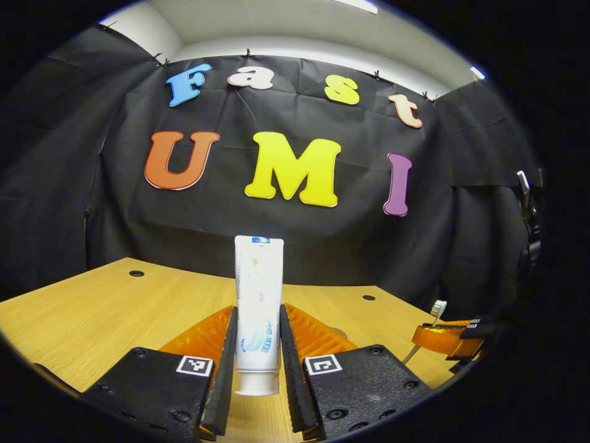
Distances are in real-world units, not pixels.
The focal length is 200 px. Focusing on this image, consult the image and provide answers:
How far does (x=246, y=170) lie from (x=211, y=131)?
0.244 metres

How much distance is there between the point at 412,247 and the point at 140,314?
104.4cm

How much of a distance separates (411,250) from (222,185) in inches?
34.76

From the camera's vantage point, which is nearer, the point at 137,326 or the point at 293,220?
the point at 137,326

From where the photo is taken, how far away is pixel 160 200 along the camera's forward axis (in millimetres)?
614

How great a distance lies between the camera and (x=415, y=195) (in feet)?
2.555

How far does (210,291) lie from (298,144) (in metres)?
0.677

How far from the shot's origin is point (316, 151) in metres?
0.720

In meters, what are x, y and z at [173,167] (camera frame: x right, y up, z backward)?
(-0.460, 0.247, -0.626)

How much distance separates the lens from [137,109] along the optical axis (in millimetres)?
532

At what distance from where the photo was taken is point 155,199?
1.993ft

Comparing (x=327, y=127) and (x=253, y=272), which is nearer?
(x=253, y=272)

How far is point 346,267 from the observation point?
2.562ft

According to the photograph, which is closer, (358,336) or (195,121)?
(358,336)

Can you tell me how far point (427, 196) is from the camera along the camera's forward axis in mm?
789

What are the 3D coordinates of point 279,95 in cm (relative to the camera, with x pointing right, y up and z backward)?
(-3.8, 64.3, -71.2)

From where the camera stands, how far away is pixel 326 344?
8.0 centimetres

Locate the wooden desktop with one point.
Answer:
[102,314]
